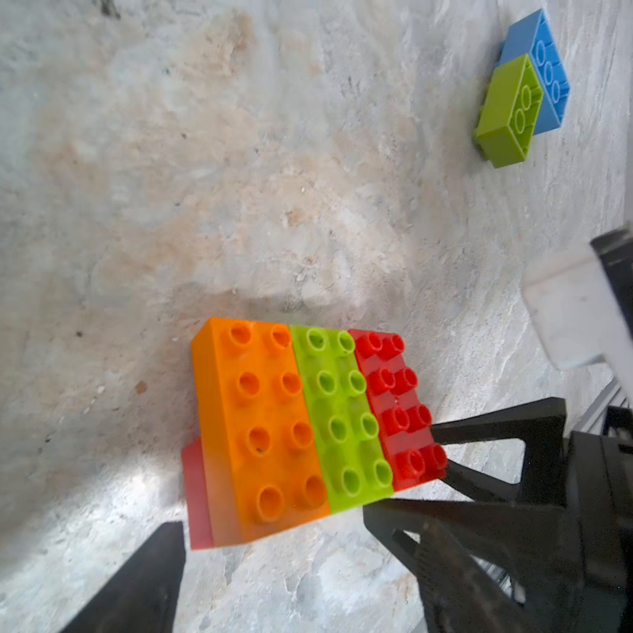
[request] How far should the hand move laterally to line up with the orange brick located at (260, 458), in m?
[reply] 0.012 meters to the left
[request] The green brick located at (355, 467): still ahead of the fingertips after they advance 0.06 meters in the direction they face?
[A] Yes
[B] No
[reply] [B]
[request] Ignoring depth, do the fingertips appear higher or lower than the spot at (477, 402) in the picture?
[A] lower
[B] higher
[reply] [A]
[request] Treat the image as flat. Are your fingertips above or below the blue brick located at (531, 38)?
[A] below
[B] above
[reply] [A]
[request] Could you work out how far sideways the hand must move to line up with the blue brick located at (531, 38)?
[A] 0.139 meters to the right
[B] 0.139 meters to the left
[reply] [A]
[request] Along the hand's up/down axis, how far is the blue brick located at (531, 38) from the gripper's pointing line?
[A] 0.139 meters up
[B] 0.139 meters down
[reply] [A]
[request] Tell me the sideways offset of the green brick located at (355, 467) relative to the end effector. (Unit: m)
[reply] 0.018 meters to the right
